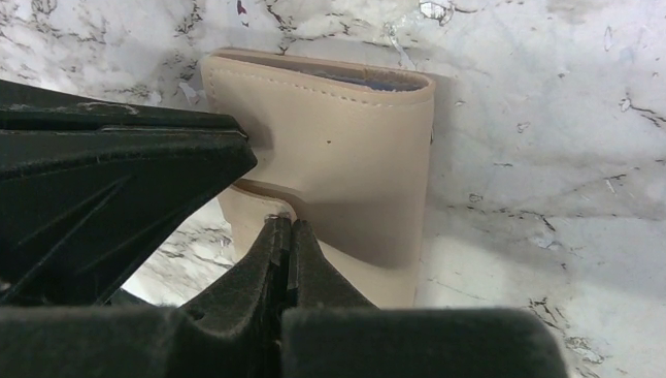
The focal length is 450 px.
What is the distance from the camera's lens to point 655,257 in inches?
4.74

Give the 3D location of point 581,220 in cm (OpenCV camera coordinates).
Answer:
(6.7, 0.8, 12.4)

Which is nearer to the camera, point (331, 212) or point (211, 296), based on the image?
point (211, 296)

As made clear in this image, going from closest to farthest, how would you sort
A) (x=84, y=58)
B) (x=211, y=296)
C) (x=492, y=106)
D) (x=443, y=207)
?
1. (x=211, y=296)
2. (x=492, y=106)
3. (x=443, y=207)
4. (x=84, y=58)

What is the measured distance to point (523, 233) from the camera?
0.443ft

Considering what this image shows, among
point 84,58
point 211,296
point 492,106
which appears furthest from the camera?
point 84,58

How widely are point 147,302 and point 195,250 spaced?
10.5 centimetres

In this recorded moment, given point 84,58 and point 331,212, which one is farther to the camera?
point 84,58

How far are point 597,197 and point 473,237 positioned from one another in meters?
0.04

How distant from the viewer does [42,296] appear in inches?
4.78

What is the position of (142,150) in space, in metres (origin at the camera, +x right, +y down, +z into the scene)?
(-0.049, -0.010, 0.112)

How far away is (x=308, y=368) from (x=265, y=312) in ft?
0.15

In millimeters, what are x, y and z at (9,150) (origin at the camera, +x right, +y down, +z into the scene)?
(-73, -9, 97)

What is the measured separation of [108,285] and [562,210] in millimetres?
132

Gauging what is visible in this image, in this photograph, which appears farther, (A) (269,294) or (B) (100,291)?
(B) (100,291)

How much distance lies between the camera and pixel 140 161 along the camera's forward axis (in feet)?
0.37

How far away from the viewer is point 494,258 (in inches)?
5.71

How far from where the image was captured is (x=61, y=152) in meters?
0.10

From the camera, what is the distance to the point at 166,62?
0.17 meters

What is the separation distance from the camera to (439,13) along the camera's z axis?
11.1 cm

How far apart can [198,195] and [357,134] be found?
2.01 inches

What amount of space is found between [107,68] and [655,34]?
0.19 meters

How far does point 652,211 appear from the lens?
0.11 m
